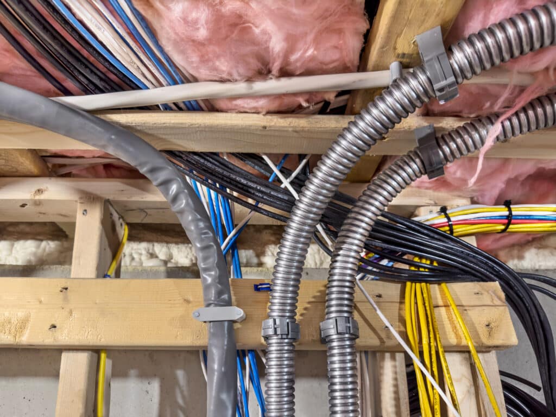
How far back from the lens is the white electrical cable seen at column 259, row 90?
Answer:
That's 0.776 m.
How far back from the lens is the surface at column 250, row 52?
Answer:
That's 0.762 m.
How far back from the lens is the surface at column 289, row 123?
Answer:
That's 0.809 m.
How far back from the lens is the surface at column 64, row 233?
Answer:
That's 1.156 m.
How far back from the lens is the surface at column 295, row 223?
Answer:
That's 0.799 m.
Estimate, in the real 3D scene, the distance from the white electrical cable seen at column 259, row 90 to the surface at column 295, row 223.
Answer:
approx 0.193 m
